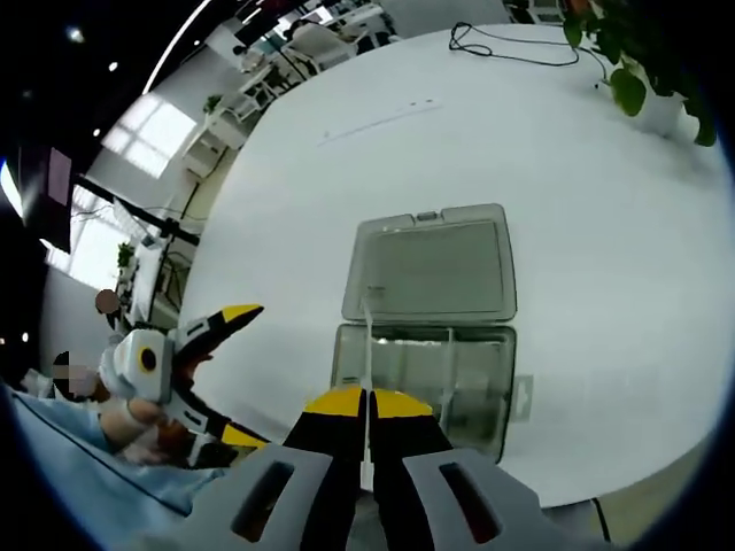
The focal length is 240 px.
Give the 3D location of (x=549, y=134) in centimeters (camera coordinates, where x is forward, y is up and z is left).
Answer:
(22.5, 20.8, -25.8)

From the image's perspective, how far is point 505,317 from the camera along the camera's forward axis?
17.0cm

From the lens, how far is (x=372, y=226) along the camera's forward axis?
275 mm

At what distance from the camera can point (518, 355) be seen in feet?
0.61

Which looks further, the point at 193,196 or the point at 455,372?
the point at 193,196

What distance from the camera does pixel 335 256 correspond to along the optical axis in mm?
328

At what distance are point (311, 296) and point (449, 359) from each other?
0.20m

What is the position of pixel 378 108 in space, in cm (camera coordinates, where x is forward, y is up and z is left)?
(41.7, 36.2, -2.1)

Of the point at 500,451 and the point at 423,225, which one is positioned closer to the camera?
the point at 500,451

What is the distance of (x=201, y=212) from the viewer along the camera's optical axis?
2.93 m

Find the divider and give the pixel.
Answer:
(369,365)

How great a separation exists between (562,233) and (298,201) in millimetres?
415

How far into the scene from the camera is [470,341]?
8.39 inches

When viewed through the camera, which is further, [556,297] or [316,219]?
[316,219]

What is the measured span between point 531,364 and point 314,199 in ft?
1.29

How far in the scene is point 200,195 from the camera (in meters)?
3.38

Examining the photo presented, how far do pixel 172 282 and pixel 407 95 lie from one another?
3580mm

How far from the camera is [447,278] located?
8.61 inches
